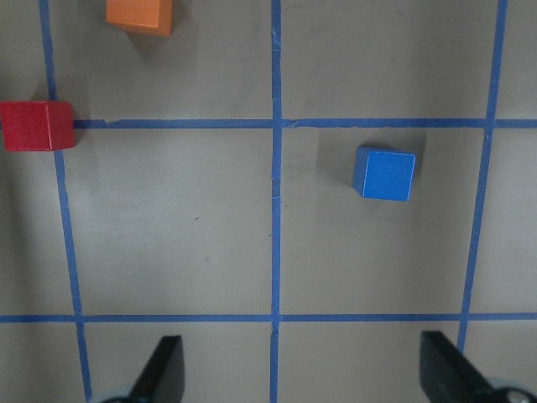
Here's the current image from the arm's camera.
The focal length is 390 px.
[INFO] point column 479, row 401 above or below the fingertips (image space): below
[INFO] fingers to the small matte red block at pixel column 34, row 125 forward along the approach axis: 24 cm
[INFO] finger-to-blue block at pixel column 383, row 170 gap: 27 cm
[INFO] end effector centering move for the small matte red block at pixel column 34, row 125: left 25 cm and up 11 cm
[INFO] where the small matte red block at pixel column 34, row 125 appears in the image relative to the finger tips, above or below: above
